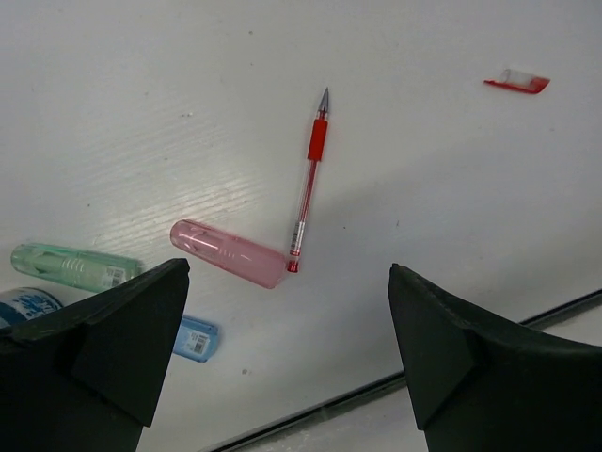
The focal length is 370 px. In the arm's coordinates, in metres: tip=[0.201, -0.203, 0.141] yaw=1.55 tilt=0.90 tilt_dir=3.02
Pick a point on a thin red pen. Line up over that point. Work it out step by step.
Thin red pen: pixel (308, 193)
Where the gripper would land: (273, 253)
Error right in the image ~ 0.025 m
Error up in the image ~ 0.045 m
Image right, in the arm's axes = (cos(yaw), sin(yaw)) = (cos(1.55), sin(1.55)) = (0.021, 1.000)
Image up, in the arm's axes = (-sin(yaw), cos(yaw)) = (-1.000, 0.021)
Move = error right * image right + error up * image up = 0.025 * (0.021, 1.000) + 0.045 * (-1.000, 0.021) = (-0.044, 0.026) m
Goal = tip + move = (0.201, -0.203) + (-0.044, 0.026) = (0.157, -0.177) m
Length of the move = sqrt((-0.044)**2 + 0.026**2) = 0.051 m
Lined up before moving (within 0.02 m)? 0.051 >= 0.02, so no
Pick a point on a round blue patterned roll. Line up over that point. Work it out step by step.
Round blue patterned roll: pixel (23, 304)
Where the gripper would land: (273, 253)
Error right in the image ~ -0.160 m
Error up in the image ~ -0.031 m
Image right, in the arm's axes = (cos(yaw), sin(yaw)) = (cos(1.55), sin(1.55)) = (0.021, 1.000)
Image up, in the arm's axes = (-sin(yaw), cos(yaw)) = (-1.000, 0.021)
Move = error right * image right + error up * image up = -0.160 * (0.021, 1.000) + (-0.031) * (-1.000, 0.021) = (0.028, -0.161) m
Goal = tip + move = (0.201, -0.203) + (0.028, -0.161) = (0.229, -0.364) m
Length of the move = sqrt(0.028**2 + (-0.161)**2) = 0.163 m
Lined up before moving (within 0.02 m)? 0.163 >= 0.02, so no
